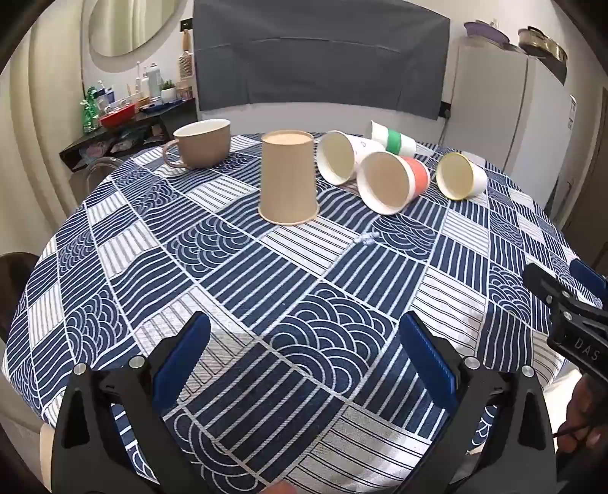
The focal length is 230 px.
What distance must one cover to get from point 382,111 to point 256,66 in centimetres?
60.7

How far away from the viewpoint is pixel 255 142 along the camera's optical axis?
0.45 meters

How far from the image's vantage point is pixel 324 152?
31.9 centimetres

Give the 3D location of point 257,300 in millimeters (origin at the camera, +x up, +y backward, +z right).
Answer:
(-42, -179, -36)

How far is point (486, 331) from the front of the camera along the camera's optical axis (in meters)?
0.15

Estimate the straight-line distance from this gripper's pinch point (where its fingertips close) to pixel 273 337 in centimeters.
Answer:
4.4

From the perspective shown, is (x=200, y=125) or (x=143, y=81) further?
(x=143, y=81)

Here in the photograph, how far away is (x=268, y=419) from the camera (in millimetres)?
112

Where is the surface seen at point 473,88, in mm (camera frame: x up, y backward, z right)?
(742, -673, 793)

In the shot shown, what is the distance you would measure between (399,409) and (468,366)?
84 mm

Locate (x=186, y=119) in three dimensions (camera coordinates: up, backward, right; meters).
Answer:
(0.538, -0.790, -0.493)

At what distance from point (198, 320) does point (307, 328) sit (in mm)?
87

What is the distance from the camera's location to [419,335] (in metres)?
0.09

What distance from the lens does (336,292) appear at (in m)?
0.19

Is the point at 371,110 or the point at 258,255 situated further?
the point at 371,110

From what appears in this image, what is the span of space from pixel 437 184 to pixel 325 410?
364 millimetres

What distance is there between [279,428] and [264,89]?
42.46 inches

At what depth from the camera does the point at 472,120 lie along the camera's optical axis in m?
0.76

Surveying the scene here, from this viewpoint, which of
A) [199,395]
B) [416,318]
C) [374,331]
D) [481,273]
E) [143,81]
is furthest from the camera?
[143,81]

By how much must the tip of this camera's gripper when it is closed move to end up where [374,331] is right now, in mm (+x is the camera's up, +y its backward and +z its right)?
(-28, -31, 54)

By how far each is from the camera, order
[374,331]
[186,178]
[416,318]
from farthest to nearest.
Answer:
[186,178], [374,331], [416,318]

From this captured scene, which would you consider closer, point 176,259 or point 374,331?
point 374,331

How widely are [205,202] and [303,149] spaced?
0.494 ft

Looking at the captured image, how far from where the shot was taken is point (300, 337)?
0.517 ft

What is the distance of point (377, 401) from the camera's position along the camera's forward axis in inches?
4.81

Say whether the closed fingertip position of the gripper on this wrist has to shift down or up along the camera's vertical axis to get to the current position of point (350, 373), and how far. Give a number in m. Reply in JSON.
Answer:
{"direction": "down", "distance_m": 0.049}

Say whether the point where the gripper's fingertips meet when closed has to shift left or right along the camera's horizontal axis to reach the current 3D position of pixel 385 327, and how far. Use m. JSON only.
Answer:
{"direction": "right", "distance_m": 0.063}
